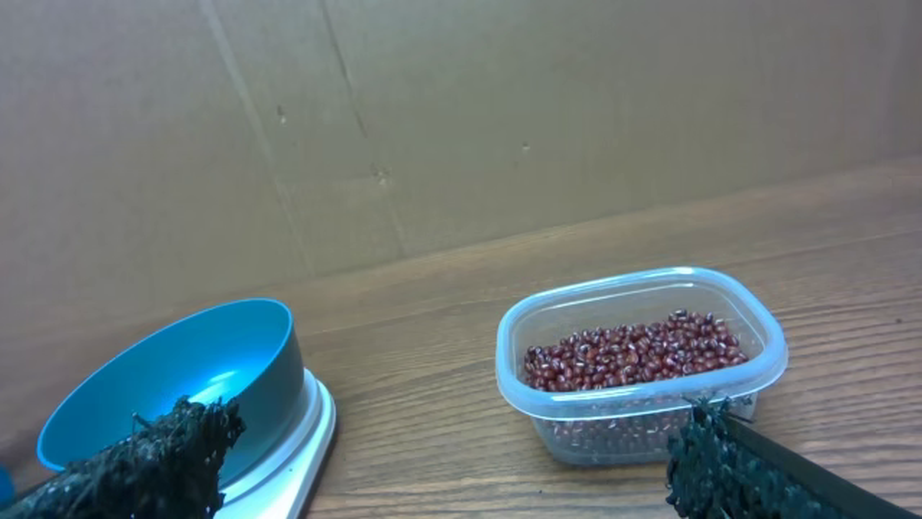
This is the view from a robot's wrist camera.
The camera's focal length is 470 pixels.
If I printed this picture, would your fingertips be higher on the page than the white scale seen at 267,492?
yes
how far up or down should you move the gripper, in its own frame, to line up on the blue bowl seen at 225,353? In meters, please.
down 0.172 meters
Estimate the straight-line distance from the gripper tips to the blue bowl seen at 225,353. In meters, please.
0.371 meters
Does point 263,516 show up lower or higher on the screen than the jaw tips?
lower
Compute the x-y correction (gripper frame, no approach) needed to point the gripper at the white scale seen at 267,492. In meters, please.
left 0.127 meters, then down 0.198 meters
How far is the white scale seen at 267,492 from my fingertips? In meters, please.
0.275 meters
